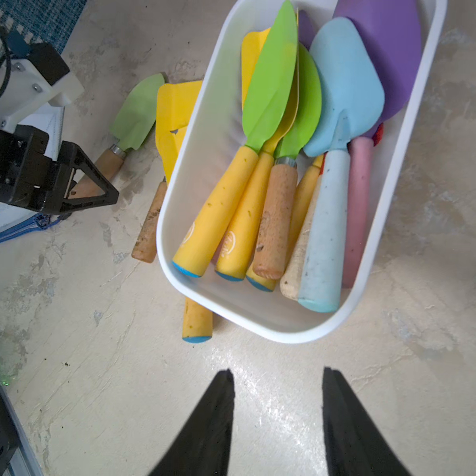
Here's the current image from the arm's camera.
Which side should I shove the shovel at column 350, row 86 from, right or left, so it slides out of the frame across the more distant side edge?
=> right
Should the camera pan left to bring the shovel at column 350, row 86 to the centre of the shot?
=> no
